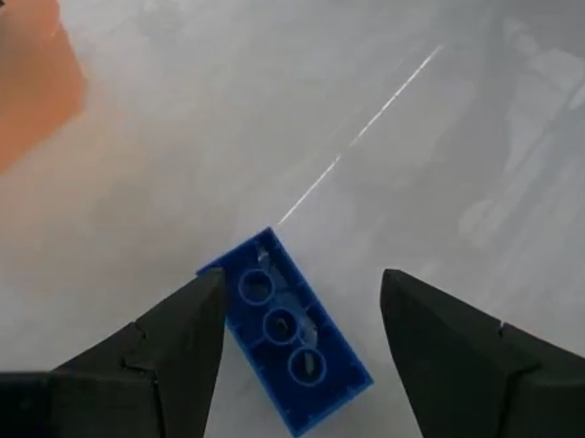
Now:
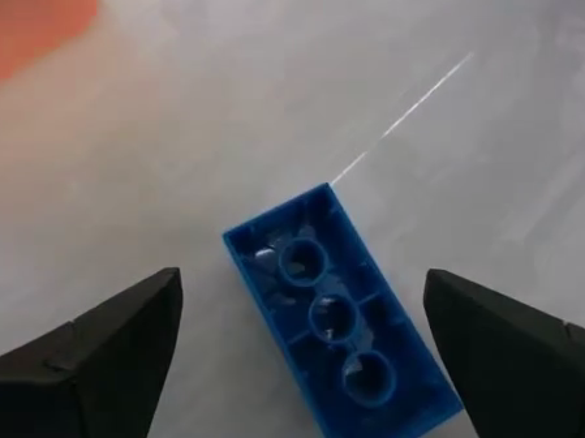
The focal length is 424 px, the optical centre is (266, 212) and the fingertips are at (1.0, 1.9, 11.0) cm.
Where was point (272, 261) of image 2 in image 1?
[234, 287]
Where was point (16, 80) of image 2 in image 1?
[26, 153]
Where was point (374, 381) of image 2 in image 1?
[311, 368]
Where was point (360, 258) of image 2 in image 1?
[297, 280]
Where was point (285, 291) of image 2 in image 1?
[247, 308]
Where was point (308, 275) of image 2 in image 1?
[263, 295]
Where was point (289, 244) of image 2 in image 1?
[246, 274]
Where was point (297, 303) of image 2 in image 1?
[255, 317]
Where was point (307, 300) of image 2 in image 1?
[261, 315]
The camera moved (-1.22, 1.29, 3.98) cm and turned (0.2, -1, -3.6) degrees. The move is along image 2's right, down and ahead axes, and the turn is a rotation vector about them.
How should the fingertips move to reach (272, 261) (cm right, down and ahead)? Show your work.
In image 1: (234, 287)
Lens distortion: small
Without the rotation = (234, 287) rotated by (-0.2, 1, 3.6) degrees = (237, 287)
Shift in x = 237 - 272 = -35 px
Pixels from centre = 237 - 266 = -29 px
Depth = (focal length × move right - pixels from centre × move ahead) / shift = (424 × (-1.22) - (-29) × 3.98) / (-35) = (-517.28 - (-115.42)) / (-35) = -401.86 / (-35) = 11.5 cm
Right of the camera = (x - centre x) × depth / focal length = (272 - 266) × 11.5 / 424 = 0.2 cm
Down from the camera = (y - centre y) × depth / focal length = (261 - 212) × 11.5 / 424 = 1.3 cm
Offset = (right, down, depth) - fingertips = (0.2, 1.3, 11.5) - (1.0, 1.9, 11.0) = (-0.8, -0.6, 0.5) cm
Between the fingers? maybe
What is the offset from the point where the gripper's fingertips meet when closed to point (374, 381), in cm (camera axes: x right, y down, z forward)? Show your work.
In image 1: (311, 368)
Lens distortion: small
Without the rotation = (311, 368) rotated by (-0.2, 1, 3.6) degrees = (309, 373)
Shift in x = 309 - 374 = -65 px
Pixels from centre = 309 - 266 = 43 px
Depth = (focal length × move right - pixels from centre × move ahead) / shift = (424 × (-1.22) - 43 × 3.98) / (-65) = (-517.28 - 171.14) / (-65) = -688.42 / (-65) = 10.6 cm
Right of the camera = (x - centre x) × depth / focal length = (374 - 266) × 10.6 / 424 = 2.7 cm
Down from the camera = (y - centre y) × depth / focal length = (381 - 212) × 10.6 / 424 = 4.2 cm
Offset = (right, down, depth) - fingertips = (2.7, 4.2, 10.6) - (1.0, 1.9, 11.0) = (1.7, 2.3, -0.4) cm
Between the fingers? no
